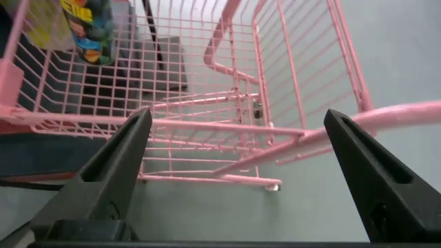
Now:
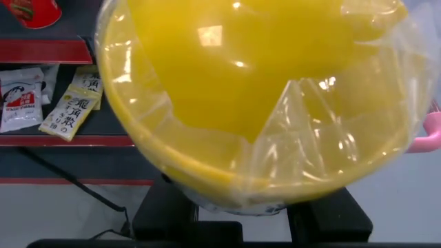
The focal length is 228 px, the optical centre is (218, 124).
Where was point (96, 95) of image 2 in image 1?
out of view
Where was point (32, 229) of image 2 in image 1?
out of view
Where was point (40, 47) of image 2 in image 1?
out of view
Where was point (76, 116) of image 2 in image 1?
out of view
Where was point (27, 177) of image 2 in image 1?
out of view
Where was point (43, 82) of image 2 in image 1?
out of view
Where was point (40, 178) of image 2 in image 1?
out of view
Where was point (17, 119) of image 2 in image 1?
out of view
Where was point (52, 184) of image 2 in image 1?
out of view
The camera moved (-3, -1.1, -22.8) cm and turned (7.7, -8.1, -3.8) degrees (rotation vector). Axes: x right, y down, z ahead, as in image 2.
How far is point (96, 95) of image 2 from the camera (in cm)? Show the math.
In image 1: out of view, so can't triangulate
Depth ≈ 80.7 cm
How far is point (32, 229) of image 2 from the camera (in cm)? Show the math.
In image 1: out of view, so can't triangulate
Depth ≈ 108.9 cm
